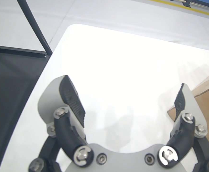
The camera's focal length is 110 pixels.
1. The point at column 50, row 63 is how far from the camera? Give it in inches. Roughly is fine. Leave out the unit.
12
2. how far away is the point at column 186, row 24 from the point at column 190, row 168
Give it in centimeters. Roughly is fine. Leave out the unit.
198
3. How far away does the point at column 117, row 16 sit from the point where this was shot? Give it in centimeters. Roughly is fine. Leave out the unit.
145
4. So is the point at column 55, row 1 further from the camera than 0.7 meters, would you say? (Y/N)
Y
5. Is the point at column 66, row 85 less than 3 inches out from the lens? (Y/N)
N
